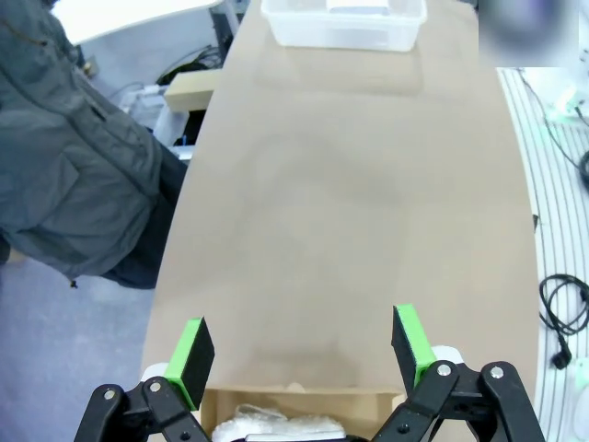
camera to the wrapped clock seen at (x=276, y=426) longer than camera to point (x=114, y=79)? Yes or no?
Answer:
no
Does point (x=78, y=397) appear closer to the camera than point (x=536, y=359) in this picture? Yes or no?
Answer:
no
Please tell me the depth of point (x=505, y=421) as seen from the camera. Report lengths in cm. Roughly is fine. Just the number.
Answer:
7
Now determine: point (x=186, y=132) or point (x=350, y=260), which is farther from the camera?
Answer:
point (x=186, y=132)
